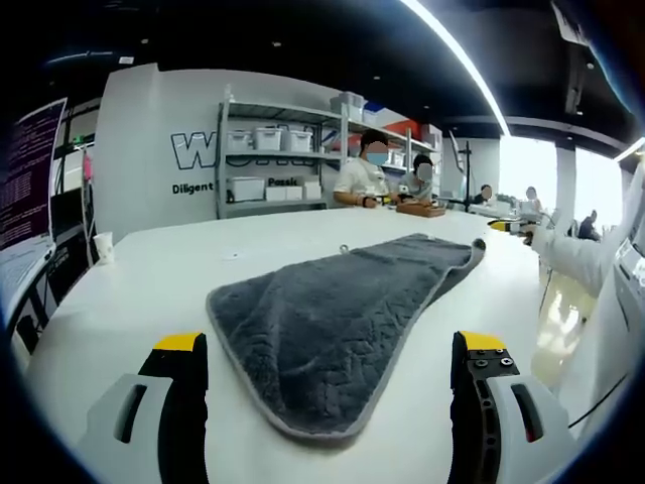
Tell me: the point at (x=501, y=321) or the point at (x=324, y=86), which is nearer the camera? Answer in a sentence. Comparing how far the point at (x=501, y=321) and the point at (x=324, y=86) are from the camera, the nearer is the point at (x=501, y=321).
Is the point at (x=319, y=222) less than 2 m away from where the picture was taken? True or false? true
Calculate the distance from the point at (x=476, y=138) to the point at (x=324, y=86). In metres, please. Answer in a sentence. The estimated distance from the point at (x=324, y=86) to the point at (x=476, y=138) is 4.72 m.
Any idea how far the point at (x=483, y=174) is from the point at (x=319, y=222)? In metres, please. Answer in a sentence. Measured in 3D, the distance from the point at (x=483, y=174) to the point at (x=319, y=222) is 5.98 m.
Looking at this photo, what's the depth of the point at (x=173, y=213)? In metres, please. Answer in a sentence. Looking through the camera, the point at (x=173, y=213) is about 2.09 m away.
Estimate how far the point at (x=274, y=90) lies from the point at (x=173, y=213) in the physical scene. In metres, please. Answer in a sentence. The Euclidean distance from the point at (x=173, y=213) to the point at (x=274, y=90) measures 2.16 m.
